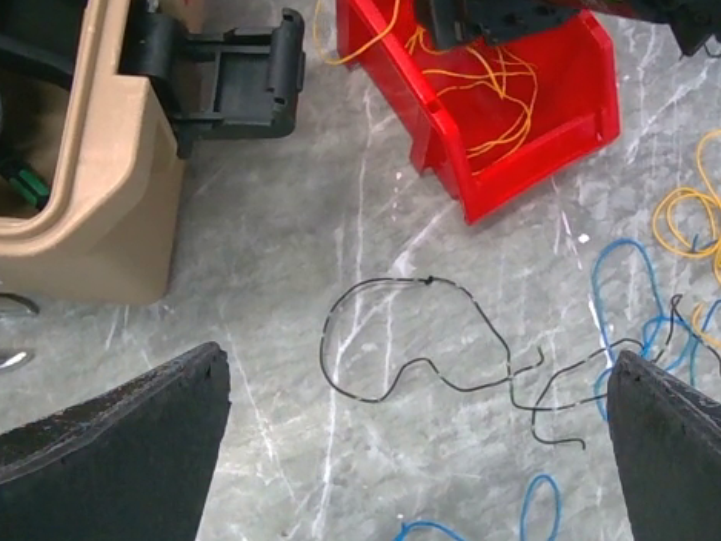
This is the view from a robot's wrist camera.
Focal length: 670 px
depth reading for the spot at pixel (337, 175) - 43.2 centimetres
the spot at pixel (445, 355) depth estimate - 40.1 centimetres
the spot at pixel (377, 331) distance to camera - 40.5 centimetres
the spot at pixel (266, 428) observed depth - 38.8 centimetres
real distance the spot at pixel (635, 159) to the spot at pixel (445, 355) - 19.4 centimetres
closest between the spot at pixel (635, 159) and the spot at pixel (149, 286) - The spot at pixel (149, 286)
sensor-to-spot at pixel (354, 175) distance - 43.2 centimetres
